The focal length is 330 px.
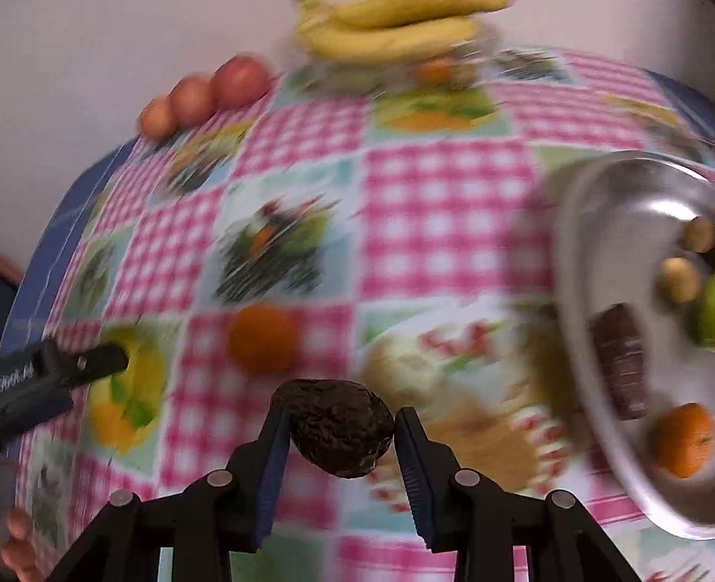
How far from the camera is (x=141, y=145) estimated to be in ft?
1.44

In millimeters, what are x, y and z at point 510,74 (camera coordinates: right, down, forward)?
(166, -239, 276)

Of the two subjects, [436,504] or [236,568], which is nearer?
[436,504]

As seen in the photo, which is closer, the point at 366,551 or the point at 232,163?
the point at 366,551

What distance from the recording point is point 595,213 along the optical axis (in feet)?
0.51

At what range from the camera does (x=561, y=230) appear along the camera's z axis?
14.1cm

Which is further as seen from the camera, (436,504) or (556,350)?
(556,350)

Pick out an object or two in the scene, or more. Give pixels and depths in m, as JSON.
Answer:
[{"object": "metal tray", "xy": [573, 229], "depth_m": 0.140}, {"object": "loose orange", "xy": [262, 338], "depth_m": 0.156}, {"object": "dark fruit", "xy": [618, 359], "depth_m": 0.113}, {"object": "fruit-print checked tablecloth", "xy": [448, 213], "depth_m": 0.199}]

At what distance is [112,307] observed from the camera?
0.830ft

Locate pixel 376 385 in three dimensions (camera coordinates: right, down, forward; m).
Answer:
(0.010, 0.048, 0.163)

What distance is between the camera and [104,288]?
0.27m

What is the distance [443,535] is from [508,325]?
0.402 ft

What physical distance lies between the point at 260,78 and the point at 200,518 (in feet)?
1.43

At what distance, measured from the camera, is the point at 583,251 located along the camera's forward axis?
15.0 cm

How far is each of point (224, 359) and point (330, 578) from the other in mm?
143

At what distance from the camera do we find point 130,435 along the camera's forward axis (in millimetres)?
183

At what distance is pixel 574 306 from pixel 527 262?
0.06m

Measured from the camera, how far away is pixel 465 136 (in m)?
0.22
